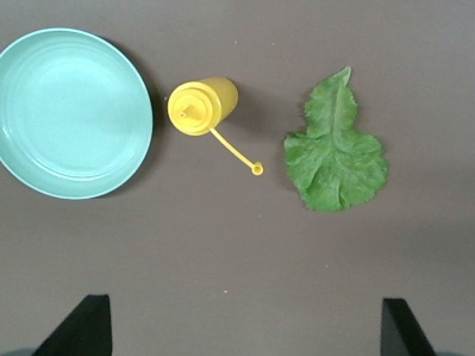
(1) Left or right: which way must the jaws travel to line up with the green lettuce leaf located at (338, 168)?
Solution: right
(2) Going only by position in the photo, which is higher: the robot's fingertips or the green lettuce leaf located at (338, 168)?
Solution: the green lettuce leaf located at (338, 168)
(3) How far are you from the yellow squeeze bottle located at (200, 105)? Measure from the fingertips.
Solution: roughly 25.3 centimetres
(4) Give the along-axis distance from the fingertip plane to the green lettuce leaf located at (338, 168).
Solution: roughly 38.2 centimetres
